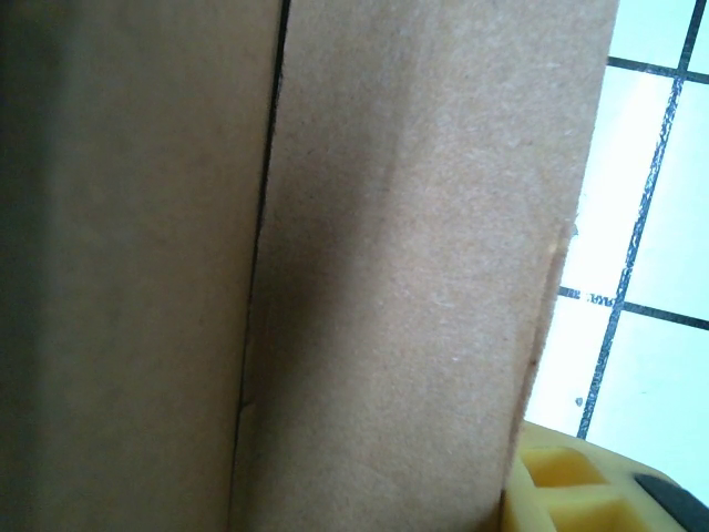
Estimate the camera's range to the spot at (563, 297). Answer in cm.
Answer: It's roughly 18.9cm from the lens.
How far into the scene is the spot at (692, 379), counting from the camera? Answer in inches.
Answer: Maybe 7.3in.
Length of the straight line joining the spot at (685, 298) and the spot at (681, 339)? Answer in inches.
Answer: Somewhere around 0.7in.
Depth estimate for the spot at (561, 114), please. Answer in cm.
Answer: The spot at (561, 114) sits about 4.8cm away.
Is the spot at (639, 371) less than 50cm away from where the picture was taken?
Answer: Yes.
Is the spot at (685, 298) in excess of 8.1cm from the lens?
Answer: Yes.
